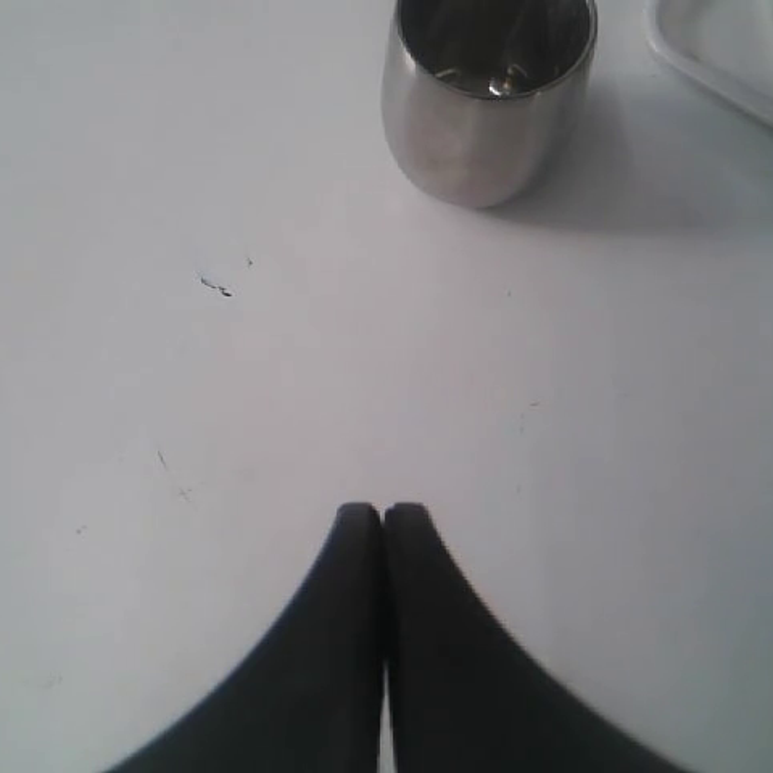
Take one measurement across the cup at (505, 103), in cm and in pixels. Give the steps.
True span ≈ 6.9 cm
Edges: (382, 103), (582, 103)
Span in pixels = 582 - 382 = 200 px
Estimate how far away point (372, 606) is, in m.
0.087
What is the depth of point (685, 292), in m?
0.308
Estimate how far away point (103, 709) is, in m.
0.249
